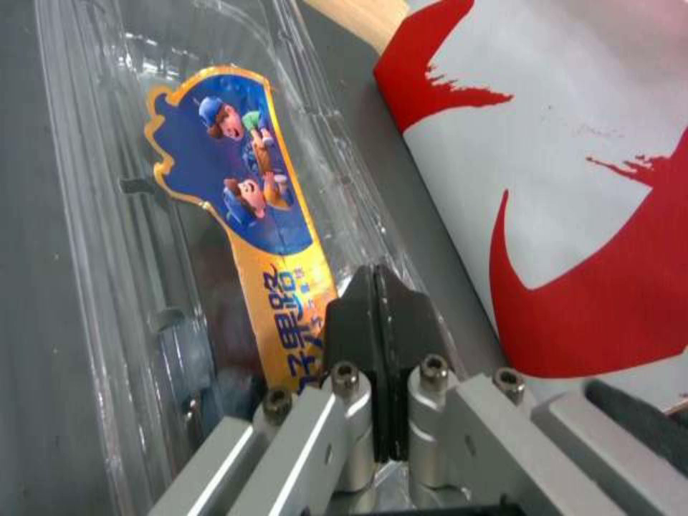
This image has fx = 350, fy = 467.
Input: Please tell me the depth of the surface at [380, 207] as seen from the camera.
Output: Approximately 9.6 in
Input: I need to know: is the surface at [26, 349] over 2 in from the camera?
Output: Yes
Input: Which is the far one, the surface at [485, 183] or the surface at [561, 283]?
Output: The surface at [485, 183]
Input: is the camera less than 20 in away from the surface at [401, 54]
Output: Yes
Input: How far is the surface at [520, 140] away from the surface at [561, 283]?
Output: Approximately 2.9 in
Input: Please identify which of the surface at [44, 393] and the surface at [520, 140] is nearest the camera.
Output: The surface at [44, 393]
